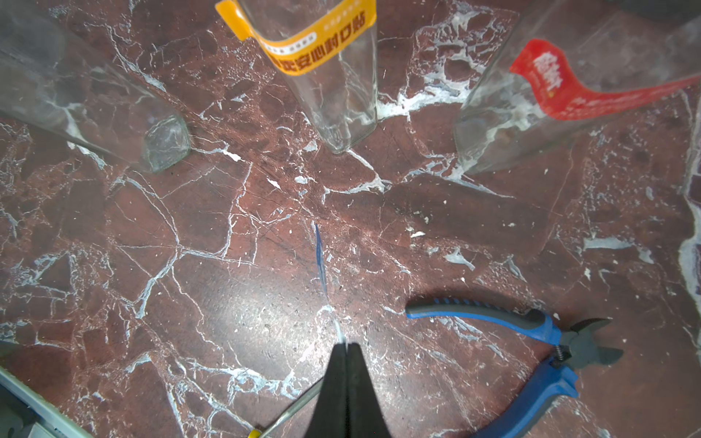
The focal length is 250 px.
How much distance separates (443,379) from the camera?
0.684 feet

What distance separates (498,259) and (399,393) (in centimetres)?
13.7

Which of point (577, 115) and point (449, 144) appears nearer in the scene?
point (577, 115)

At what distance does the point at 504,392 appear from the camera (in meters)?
0.201

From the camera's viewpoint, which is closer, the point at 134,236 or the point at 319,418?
the point at 319,418

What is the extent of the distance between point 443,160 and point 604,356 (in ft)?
0.586

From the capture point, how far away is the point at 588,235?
201mm

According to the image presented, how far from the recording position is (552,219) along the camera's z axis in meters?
0.205

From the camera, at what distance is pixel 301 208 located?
23.7cm

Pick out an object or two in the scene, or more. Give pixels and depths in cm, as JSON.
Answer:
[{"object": "thin blue-and-pale label strip", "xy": [321, 261], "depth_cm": 23.1}, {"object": "red label", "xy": [562, 87], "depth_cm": 9.6}, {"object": "orange label", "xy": [314, 49], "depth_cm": 10.5}]

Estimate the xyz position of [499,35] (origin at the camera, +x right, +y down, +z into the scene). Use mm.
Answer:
(141, -152, 222)

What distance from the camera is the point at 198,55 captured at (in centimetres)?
26.6

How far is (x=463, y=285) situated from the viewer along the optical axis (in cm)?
21.1

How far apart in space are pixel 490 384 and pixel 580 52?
0.724ft

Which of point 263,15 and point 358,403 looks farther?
point 263,15

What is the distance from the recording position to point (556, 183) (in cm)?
20.7

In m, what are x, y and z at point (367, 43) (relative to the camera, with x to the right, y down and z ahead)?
(0.012, -0.080, 0.124)

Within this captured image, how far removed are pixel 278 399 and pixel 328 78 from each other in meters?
0.251
